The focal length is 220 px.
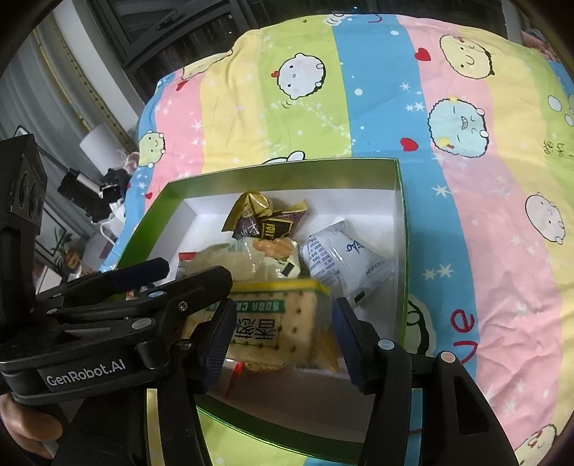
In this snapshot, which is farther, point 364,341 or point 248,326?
point 248,326

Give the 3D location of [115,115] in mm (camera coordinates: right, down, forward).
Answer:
(-899, -691, 760)

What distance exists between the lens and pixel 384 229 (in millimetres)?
198

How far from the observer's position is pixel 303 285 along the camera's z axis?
0.129m

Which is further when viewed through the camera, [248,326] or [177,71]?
[177,71]

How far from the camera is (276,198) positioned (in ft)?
0.744

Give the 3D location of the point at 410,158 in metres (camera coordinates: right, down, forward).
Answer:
(0.164, -0.114, 0.240)

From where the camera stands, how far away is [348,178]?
0.183 meters

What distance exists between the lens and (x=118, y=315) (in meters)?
0.063

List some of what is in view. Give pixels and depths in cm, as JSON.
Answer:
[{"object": "white pouch", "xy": [341, 258], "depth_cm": 15.0}]

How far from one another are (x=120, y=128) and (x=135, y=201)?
93.4cm

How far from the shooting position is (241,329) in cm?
12.9

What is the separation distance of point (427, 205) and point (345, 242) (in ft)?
0.399

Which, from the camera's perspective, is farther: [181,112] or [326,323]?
[181,112]

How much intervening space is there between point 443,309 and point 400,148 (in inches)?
8.72

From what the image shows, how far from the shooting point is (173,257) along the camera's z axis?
270 mm

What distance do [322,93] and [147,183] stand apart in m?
0.356

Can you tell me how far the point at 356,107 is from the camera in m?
0.258
